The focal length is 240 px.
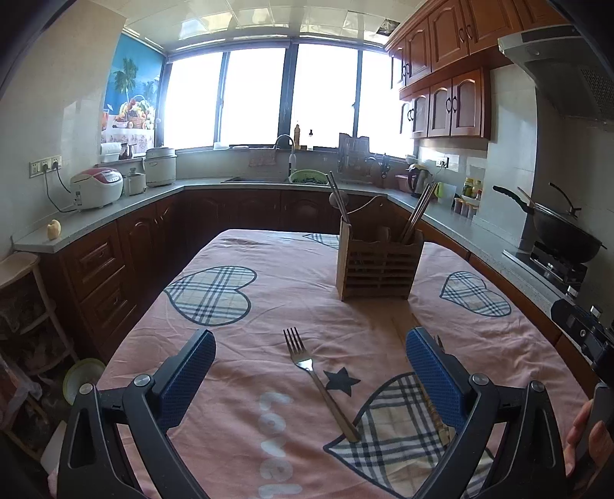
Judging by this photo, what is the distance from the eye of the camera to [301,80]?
1706 mm

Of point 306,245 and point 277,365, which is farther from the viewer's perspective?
point 306,245

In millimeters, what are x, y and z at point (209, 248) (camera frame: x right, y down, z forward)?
(-290, -43, 661)

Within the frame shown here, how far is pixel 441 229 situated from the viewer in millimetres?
971

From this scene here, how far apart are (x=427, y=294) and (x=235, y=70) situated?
246.3 centimetres

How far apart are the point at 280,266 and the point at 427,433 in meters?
0.473

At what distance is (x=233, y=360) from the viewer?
311 millimetres

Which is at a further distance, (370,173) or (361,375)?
(370,173)

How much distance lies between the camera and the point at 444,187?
1.496 metres

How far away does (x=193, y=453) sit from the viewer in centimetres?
17.1

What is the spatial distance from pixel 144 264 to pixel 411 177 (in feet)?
6.467

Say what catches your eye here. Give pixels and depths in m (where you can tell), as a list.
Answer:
- wok (564, 230)
- shelf rack (27, 307)
- wooden slatted utensil holder (378, 265): 0.454 m
- metal fork (319, 378): 0.301 m
- pink tablecloth (269, 307): 0.436 m

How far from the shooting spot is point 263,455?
188mm

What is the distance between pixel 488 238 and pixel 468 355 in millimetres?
791

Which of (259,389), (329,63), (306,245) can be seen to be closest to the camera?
(259,389)

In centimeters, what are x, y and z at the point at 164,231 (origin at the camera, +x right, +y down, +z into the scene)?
(-97.1, -21.9, 139.9)

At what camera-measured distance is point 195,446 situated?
7.04 inches

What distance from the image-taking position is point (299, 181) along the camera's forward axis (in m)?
1.896
